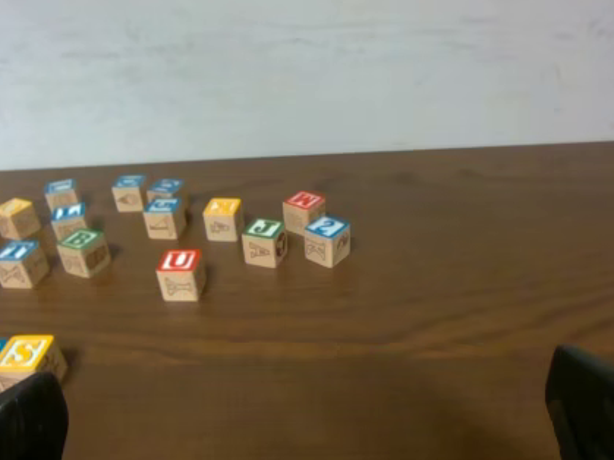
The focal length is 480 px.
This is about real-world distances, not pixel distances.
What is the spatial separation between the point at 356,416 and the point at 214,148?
42.7 cm

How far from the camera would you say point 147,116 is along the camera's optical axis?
59.5 centimetres

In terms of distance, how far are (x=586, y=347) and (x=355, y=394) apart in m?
0.161

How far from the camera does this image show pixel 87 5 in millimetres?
527

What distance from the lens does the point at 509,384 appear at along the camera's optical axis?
30.0 cm

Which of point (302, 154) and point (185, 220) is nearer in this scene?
point (185, 220)

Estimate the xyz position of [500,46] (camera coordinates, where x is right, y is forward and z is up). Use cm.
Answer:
(22.3, 55.2, 21.2)

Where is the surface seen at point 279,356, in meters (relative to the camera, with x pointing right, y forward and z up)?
(-0.019, 0.326, -0.087)

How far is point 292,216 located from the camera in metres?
0.451

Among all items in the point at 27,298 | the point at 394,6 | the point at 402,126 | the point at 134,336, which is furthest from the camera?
the point at 402,126

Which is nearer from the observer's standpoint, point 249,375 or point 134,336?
point 249,375

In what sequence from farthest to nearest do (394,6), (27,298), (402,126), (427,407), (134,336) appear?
(402,126)
(394,6)
(27,298)
(134,336)
(427,407)

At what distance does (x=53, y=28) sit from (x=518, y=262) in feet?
1.828

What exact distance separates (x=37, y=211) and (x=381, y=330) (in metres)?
0.413

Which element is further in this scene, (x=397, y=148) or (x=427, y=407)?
(x=397, y=148)

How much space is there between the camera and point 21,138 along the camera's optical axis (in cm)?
61.1

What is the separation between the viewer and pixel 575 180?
52.7 cm

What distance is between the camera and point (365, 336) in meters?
0.341

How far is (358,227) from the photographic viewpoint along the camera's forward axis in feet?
1.522

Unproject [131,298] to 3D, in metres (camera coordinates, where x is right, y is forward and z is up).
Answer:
(-0.145, 0.388, -0.056)

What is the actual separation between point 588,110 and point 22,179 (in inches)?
28.40

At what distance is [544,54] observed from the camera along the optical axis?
21.96 inches

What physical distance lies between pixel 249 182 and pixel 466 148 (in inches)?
11.11
